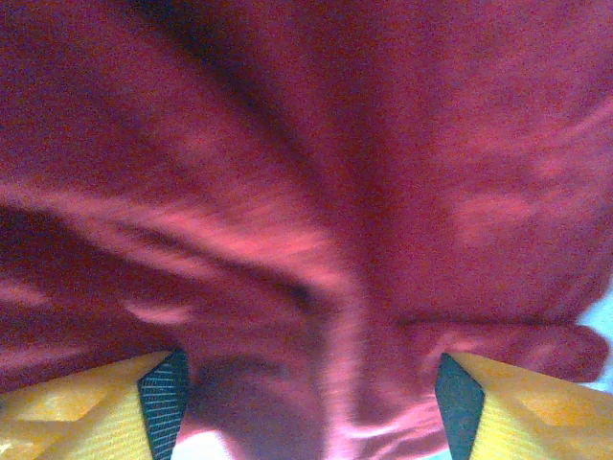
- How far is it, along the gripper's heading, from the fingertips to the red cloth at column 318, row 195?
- 0.013 meters.
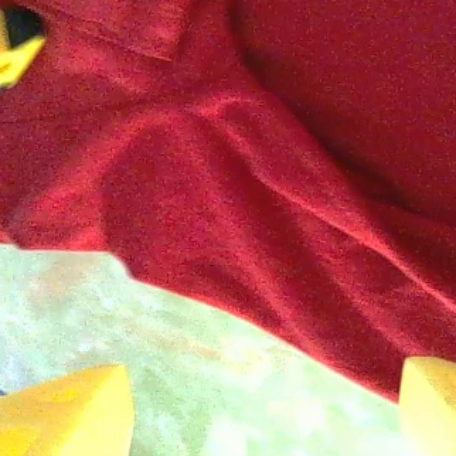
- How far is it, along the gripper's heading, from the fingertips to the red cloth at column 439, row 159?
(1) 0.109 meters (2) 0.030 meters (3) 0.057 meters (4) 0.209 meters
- 1
